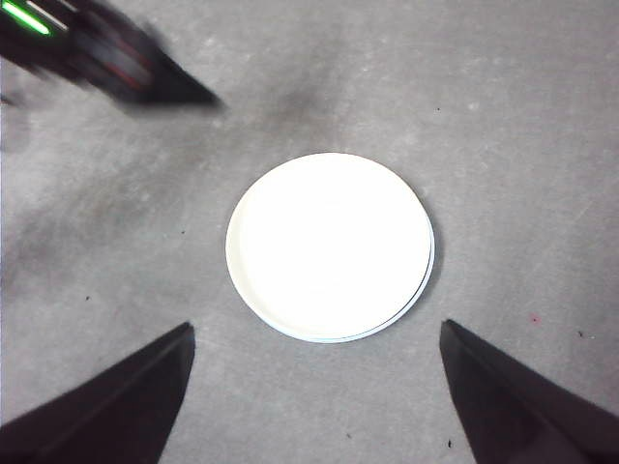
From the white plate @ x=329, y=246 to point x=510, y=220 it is 186 mm.
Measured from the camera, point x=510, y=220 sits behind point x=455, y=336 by 338 mm.
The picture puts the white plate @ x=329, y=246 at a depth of 460 mm.
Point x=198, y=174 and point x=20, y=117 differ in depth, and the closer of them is point x=198, y=174.
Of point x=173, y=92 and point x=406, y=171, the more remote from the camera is point x=406, y=171.
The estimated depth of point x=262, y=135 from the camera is 562 mm.
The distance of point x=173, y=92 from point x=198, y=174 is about 220 mm.
